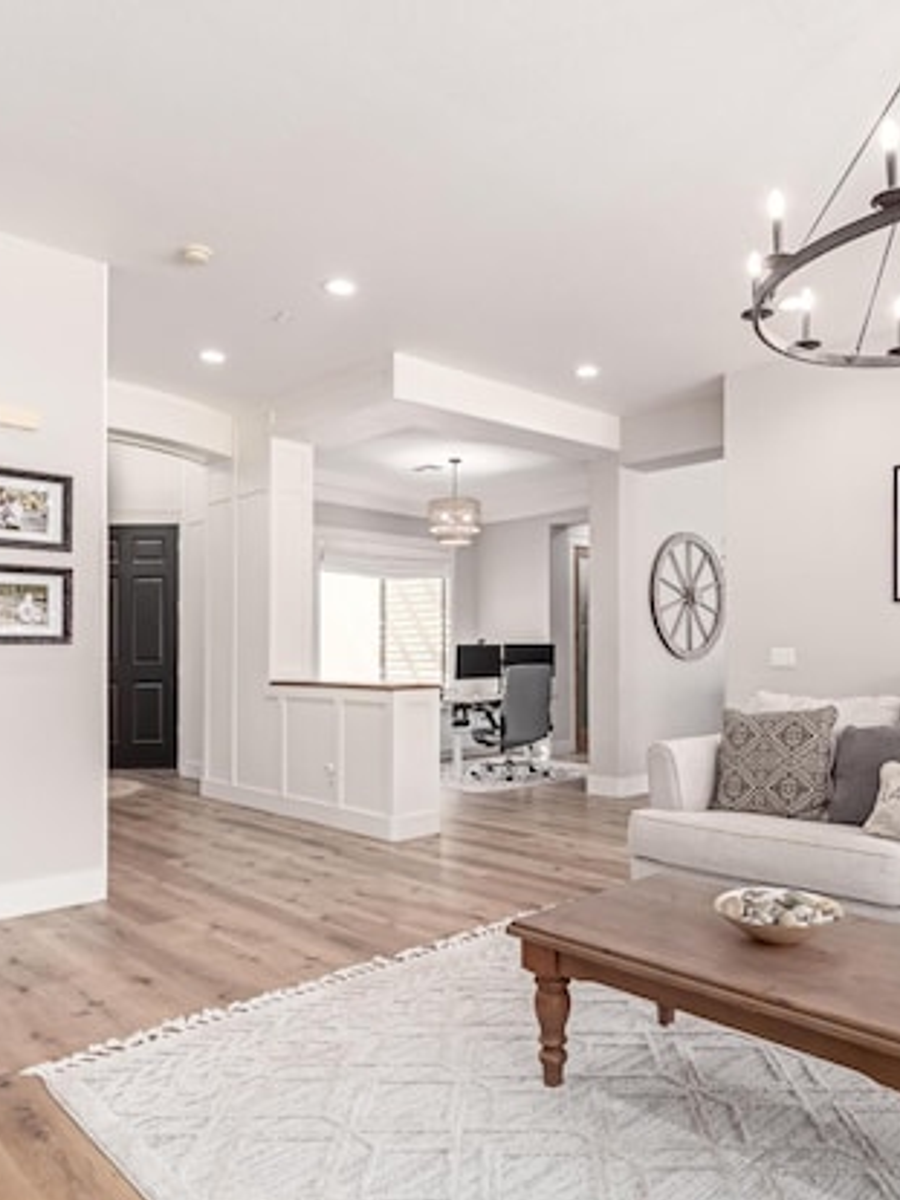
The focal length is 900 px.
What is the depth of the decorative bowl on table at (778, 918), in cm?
211.7
